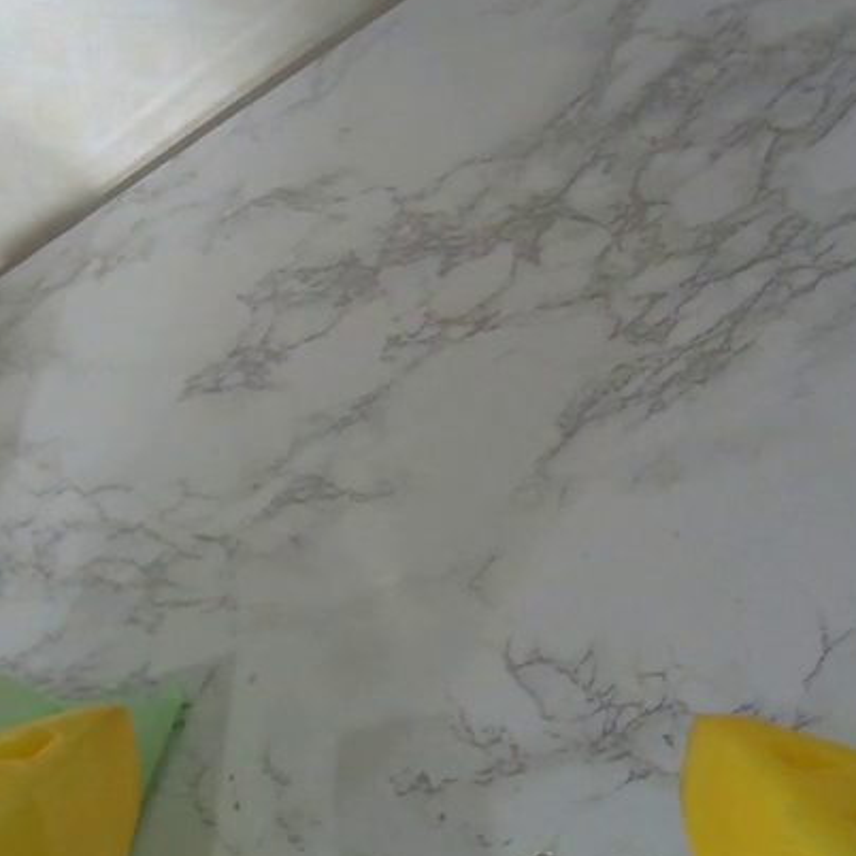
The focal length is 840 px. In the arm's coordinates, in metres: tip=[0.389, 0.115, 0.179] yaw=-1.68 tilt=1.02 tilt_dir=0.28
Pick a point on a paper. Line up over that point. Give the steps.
Paper: at (162, 720)
Where the gripper would land: (753, 818)
Error right in the image ≈ -0.220 m
Error up in the image ≈ 0.041 m
Image right, in the arm's axes = (cos(yaw), sin(yaw)) = (cos(-1.68), sin(-1.68)) = (-0.109, -0.994)
Image up, in the arm's axes = (-sin(yaw), cos(yaw)) = (0.994, -0.109)
Move = error right × image right + error up × image up = -0.220 × (-0.109, -0.994) + 0.041 × (0.994, -0.109) = (0.065, 0.214) m
Target = tip + move = (0.389, 0.115) + (0.065, 0.214) = (0.454, 0.329) m
Distance to move = √(0.065² + 0.214²) = 0.224 m
Lined up before the move (within 0.02 m)? 0.224 ≥ 0.02, so no
